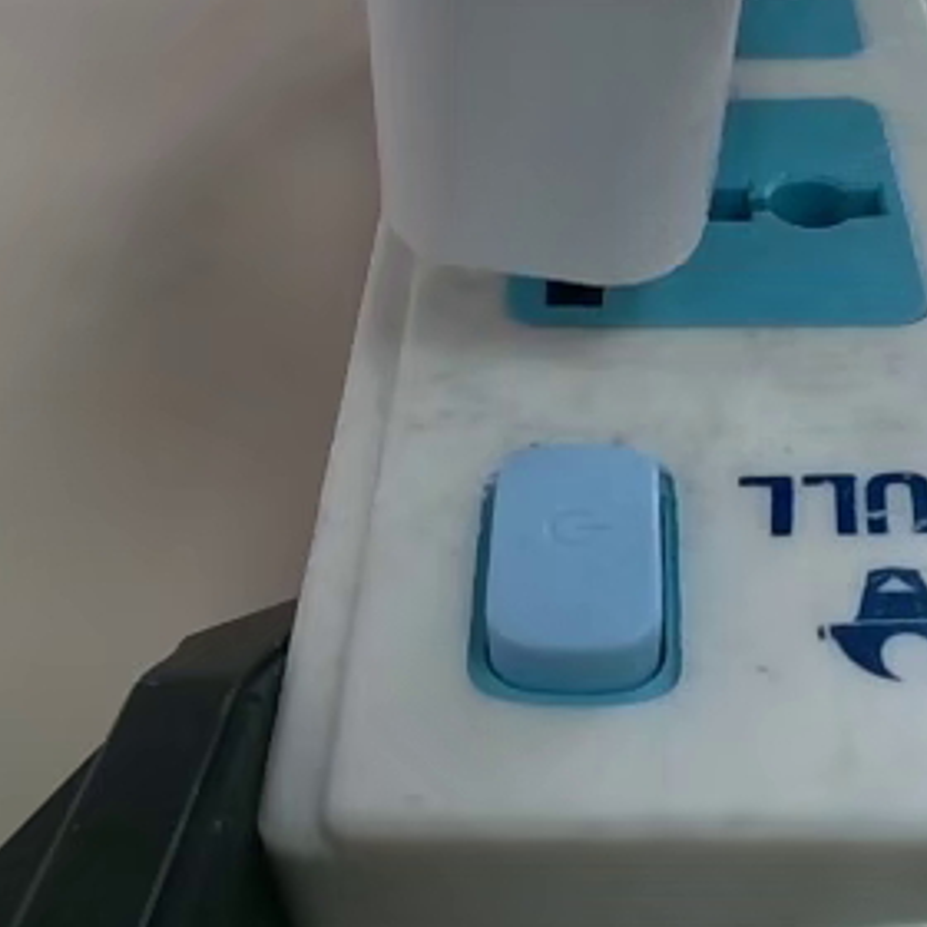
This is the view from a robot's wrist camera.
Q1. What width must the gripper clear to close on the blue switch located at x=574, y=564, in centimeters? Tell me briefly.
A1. The true width of the blue switch located at x=574, y=564 is 1.2cm.

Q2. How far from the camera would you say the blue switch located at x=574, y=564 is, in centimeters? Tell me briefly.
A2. The blue switch located at x=574, y=564 is at a depth of 8.2cm.

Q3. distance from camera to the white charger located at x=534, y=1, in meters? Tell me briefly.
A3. Seen from the camera, the white charger located at x=534, y=1 lies at a depth of 0.076m.

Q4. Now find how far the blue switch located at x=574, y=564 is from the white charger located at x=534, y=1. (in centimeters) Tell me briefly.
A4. From the white charger located at x=534, y=1 to the blue switch located at x=574, y=564 it is 3.4cm.

